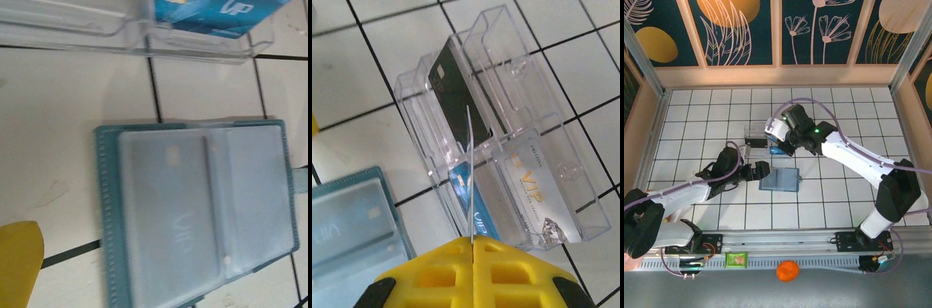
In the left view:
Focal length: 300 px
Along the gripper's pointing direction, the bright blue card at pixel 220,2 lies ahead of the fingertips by 0.12 m.
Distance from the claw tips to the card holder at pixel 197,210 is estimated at 0.08 m.
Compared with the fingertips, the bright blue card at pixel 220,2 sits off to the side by 0.02 m to the right.
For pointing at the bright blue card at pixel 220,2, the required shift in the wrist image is up.
